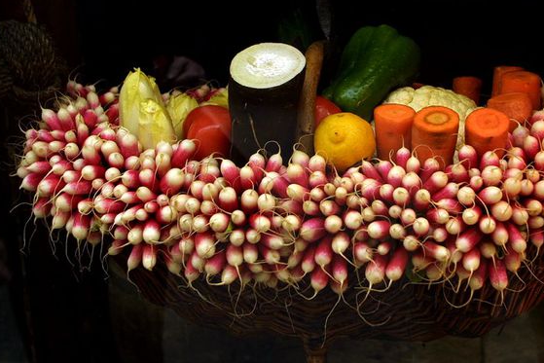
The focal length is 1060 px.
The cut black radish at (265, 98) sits 114.1 cm from the camera.
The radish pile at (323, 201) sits 107.9 cm from the camera.
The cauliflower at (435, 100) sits 125.3 cm from the camera.
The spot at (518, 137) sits 114.0 cm from the camera.
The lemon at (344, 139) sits 115.4 cm from the camera.
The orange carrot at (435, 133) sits 112.7 cm from the camera.
